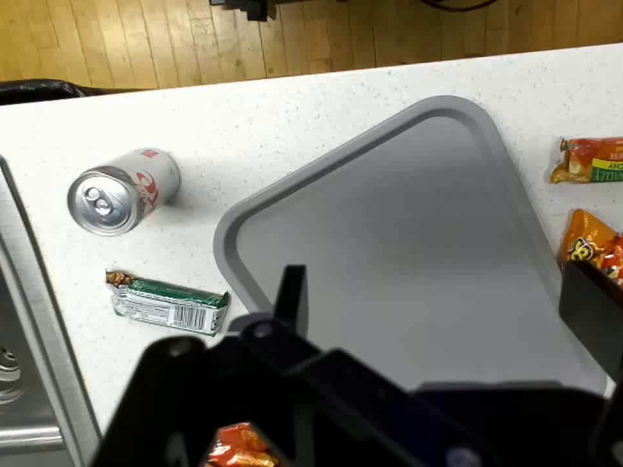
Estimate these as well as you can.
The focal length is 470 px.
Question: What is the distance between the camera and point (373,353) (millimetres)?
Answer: That's 533 mm.

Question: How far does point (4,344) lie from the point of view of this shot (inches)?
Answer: Around 22.5 in.

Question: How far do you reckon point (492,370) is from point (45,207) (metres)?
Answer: I'd say 0.512 m.

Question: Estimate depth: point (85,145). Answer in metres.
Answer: Somewhere near 0.477 m.

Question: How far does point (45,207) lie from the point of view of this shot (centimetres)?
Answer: 50.2 cm.

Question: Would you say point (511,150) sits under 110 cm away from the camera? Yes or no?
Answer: yes

